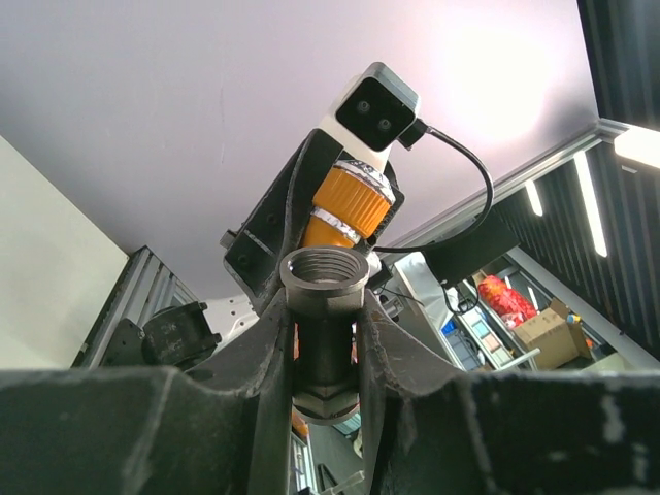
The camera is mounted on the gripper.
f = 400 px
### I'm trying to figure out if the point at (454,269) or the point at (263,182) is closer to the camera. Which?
The point at (263,182) is closest.

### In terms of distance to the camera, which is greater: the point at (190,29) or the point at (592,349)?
Looks like the point at (592,349).

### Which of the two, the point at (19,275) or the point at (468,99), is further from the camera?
It's the point at (468,99).

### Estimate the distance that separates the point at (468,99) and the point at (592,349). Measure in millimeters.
Looks like 4308 mm.

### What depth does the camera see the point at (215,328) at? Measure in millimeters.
The depth is 520 mm.

